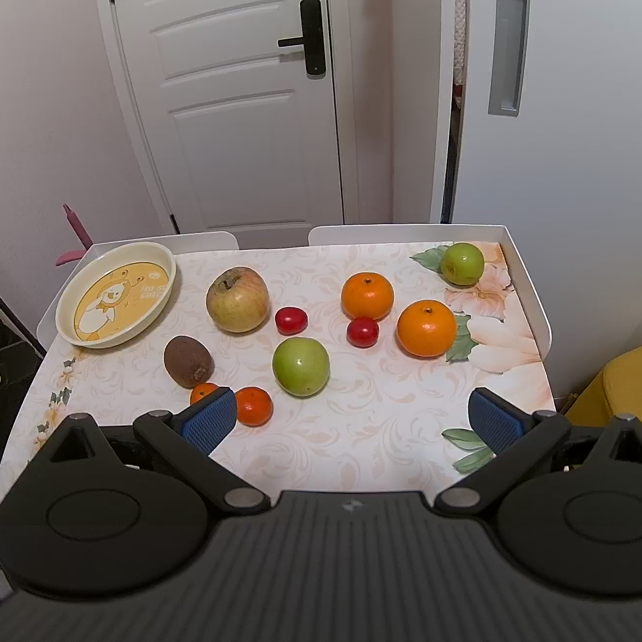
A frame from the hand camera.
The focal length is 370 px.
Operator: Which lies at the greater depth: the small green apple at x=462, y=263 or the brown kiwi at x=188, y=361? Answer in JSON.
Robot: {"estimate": "small green apple"}
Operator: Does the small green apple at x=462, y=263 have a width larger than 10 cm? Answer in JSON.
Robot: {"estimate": false}
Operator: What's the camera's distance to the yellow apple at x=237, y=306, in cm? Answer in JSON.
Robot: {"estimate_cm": 37.6}
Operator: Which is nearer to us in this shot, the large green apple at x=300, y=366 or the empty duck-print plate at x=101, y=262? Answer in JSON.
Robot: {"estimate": "large green apple"}
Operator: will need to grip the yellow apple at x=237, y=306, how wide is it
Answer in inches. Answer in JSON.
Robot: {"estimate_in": 2.8}
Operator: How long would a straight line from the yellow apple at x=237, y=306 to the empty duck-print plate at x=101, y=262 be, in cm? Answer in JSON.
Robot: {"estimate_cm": 30.6}
